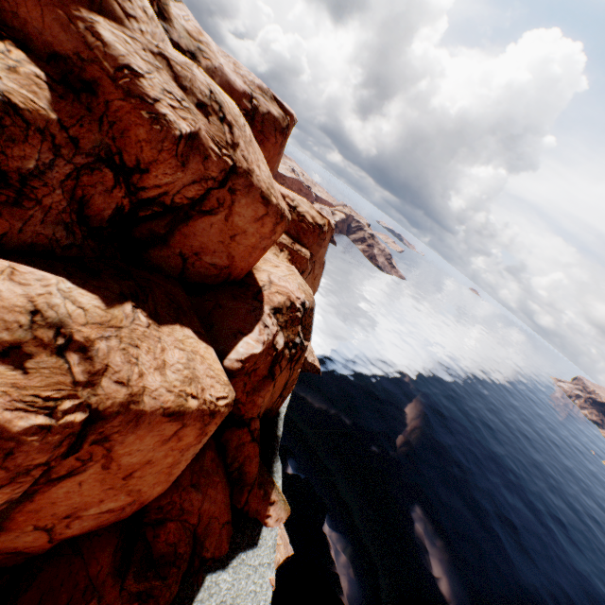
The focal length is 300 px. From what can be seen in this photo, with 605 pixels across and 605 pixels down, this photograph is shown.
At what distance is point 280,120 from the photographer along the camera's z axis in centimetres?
2805

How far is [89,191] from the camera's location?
14602 mm

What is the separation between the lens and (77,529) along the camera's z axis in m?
15.3

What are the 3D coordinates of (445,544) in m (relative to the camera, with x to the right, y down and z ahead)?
(17.78, 30.11, 37.56)

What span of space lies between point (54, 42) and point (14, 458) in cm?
1641

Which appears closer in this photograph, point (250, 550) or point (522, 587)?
point (250, 550)

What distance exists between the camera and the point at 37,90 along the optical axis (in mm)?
12062

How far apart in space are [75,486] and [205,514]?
34.5ft

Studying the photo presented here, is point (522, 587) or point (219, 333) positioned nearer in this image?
point (219, 333)

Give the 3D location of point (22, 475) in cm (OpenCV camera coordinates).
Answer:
(-961, 591, 1037)

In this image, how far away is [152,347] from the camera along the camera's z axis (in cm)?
1492

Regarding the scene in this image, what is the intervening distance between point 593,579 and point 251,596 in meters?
63.3

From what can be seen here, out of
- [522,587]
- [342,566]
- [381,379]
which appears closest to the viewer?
[342,566]

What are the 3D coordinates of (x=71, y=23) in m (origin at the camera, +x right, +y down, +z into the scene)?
(-9.98, -12.06, 13.06)

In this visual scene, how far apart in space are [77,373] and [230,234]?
553 inches

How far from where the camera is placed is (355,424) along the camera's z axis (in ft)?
148

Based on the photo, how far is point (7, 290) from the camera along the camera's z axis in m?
10.6

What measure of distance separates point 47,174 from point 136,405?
10.5 meters

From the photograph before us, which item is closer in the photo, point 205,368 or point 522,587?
point 205,368

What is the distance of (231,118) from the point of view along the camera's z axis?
65.6 feet

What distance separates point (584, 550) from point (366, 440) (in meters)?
51.0

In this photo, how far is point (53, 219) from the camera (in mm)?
13414

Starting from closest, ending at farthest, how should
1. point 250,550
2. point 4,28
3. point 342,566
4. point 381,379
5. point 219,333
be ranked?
point 4,28, point 219,333, point 250,550, point 342,566, point 381,379
